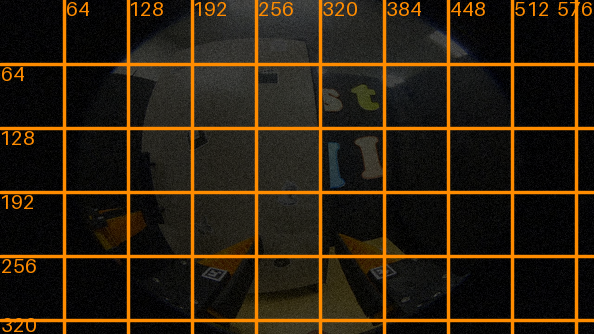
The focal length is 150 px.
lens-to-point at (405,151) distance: 786mm.
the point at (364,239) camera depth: 800mm.
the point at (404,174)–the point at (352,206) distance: 423mm.
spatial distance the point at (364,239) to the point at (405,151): 701mm.
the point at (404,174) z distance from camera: 781mm.
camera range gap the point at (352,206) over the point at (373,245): 190mm.
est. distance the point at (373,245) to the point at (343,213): 288mm.
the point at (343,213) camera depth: 826mm.
